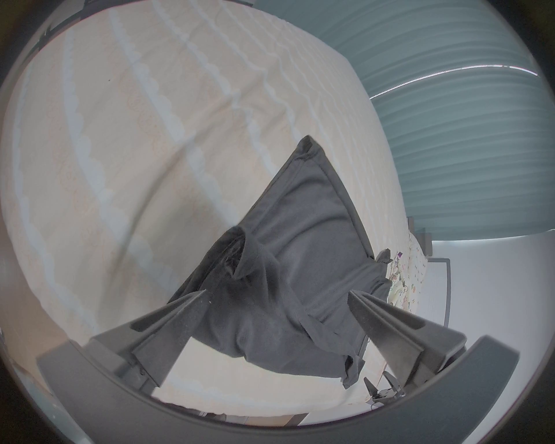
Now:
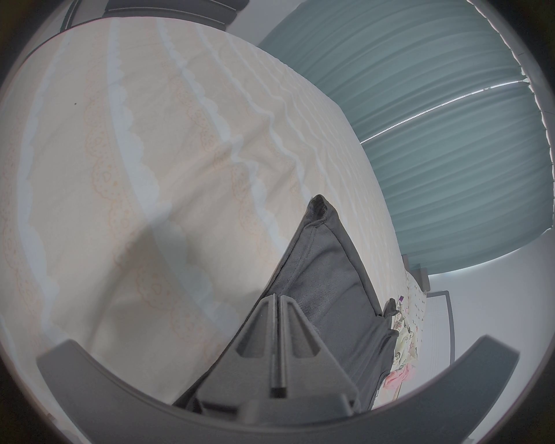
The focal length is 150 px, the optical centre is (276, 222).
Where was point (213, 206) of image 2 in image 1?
[220, 138]
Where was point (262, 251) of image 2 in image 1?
[257, 171]
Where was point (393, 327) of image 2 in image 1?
[388, 277]
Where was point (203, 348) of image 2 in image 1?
[213, 231]
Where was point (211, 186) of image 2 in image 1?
[219, 125]
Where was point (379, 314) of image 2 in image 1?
[370, 256]
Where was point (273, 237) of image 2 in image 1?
[266, 162]
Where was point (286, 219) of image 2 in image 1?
[277, 151]
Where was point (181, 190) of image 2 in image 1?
[199, 128]
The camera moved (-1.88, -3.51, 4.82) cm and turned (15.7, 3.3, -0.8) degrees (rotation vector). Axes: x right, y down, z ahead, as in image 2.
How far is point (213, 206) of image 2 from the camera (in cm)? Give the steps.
Match in image 1: (220, 138)
Lens distortion: too large to triangulate
Depth: about 9.9 cm
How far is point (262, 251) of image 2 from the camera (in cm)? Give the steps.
Match in image 1: (257, 171)
Lens distortion: small
Corrected for the turn = (257, 171) rotated by (-15.7, -3.3, 0.8) degrees = (250, 213)
Shift in y = 213 - 251 = -38 px
Pixels from centre = 213 - 222 = -9 px
Depth = (focal length * move down - pixels from centre * move ahead) / shift = (150 * (-3.51) - (-9) * 4.82) / (-38) = (-526.5 - (-43.38)) / (-38) = -483.12 / (-38) = 12.7 cm
